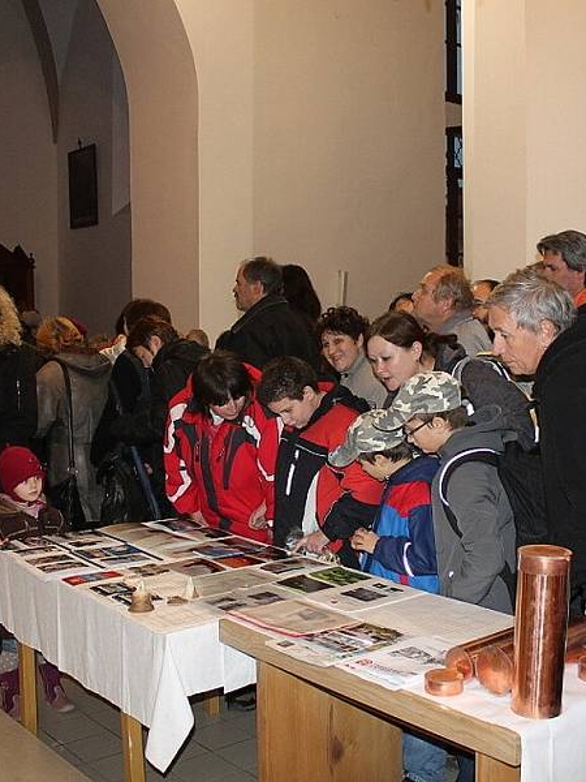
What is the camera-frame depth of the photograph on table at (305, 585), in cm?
322.9
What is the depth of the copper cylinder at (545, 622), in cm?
207.6
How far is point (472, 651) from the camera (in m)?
2.318
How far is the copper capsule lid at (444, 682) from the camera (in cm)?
222.7
